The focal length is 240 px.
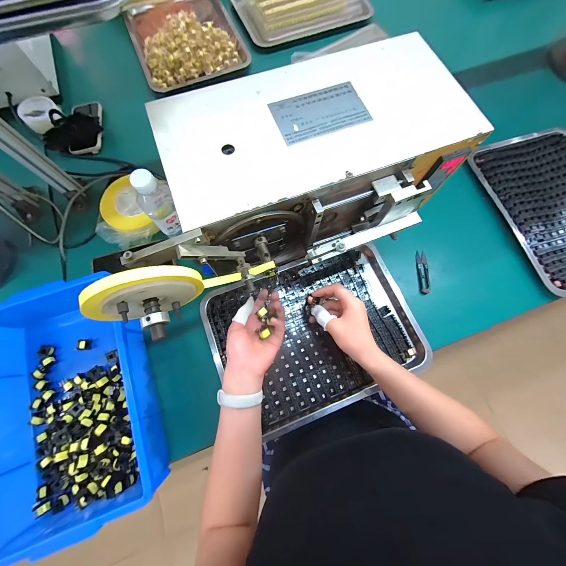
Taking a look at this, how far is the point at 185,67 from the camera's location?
64.1 cm

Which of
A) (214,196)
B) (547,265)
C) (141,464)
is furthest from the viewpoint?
(547,265)

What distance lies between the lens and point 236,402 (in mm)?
352

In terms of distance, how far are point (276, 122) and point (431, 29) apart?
1.10 m

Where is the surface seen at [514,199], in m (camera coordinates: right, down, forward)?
(0.528, -0.191, 0.559)

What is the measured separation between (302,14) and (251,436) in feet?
3.57

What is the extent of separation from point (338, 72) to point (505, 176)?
1.648 feet

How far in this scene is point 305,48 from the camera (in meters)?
0.72

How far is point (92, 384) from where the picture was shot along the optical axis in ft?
1.44

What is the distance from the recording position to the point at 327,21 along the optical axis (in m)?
0.74

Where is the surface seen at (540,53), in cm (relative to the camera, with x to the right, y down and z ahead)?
(80.0, -71.3, 76.1)

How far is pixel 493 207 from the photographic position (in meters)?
0.56

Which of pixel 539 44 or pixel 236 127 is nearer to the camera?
pixel 236 127

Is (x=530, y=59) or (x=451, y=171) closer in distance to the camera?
(x=451, y=171)

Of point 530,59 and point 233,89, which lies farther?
point 530,59

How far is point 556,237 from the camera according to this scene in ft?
1.73

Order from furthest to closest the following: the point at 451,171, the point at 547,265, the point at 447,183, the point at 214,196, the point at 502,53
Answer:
the point at 502,53 → the point at 447,183 → the point at 547,265 → the point at 451,171 → the point at 214,196

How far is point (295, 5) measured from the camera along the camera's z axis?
718mm

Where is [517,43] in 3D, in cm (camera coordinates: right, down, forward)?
(77.3, -78.9, 80.5)

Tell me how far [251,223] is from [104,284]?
0.575 feet

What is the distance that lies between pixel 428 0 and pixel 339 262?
1.11 metres

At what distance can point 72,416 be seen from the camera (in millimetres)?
409

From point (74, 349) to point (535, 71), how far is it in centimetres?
148.6
